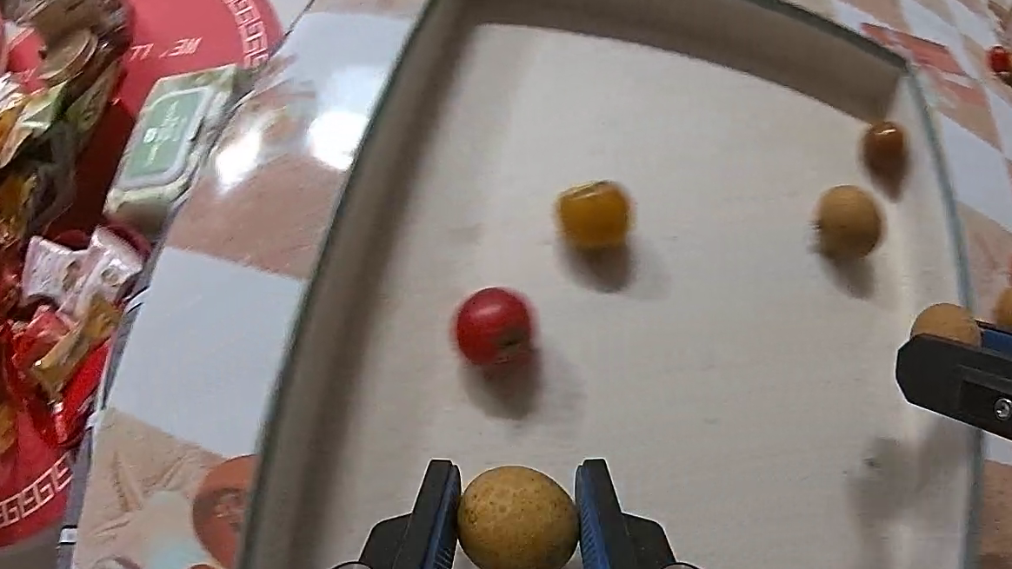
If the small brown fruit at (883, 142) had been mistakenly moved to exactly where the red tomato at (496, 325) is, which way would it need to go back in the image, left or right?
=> right
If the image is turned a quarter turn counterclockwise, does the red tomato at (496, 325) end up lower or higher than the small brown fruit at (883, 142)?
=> lower
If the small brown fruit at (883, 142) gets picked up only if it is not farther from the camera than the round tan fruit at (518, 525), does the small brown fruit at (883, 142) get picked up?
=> no
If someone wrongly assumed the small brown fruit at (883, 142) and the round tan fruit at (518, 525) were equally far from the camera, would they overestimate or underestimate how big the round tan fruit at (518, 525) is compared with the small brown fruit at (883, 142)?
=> overestimate
